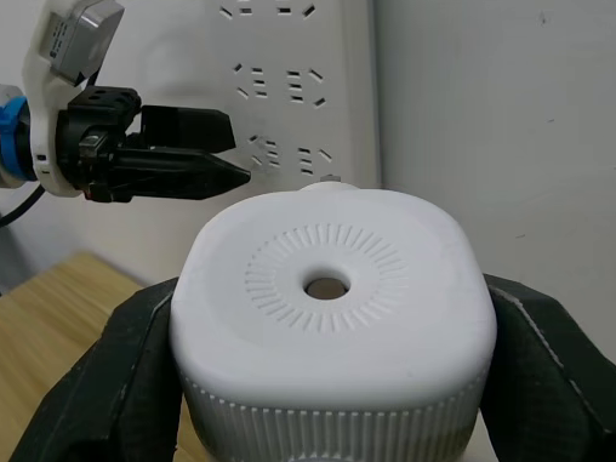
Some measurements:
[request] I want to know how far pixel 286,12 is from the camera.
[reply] 21.8 centimetres
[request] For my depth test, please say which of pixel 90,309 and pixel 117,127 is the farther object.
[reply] pixel 90,309
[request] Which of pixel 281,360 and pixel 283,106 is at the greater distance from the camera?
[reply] pixel 283,106
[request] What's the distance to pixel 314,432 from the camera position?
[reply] 6.8 centimetres
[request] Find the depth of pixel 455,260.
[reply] 8.5 centimetres
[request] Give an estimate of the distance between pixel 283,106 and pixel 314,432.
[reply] 20.8 centimetres
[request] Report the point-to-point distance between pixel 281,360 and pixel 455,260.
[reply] 3.7 centimetres
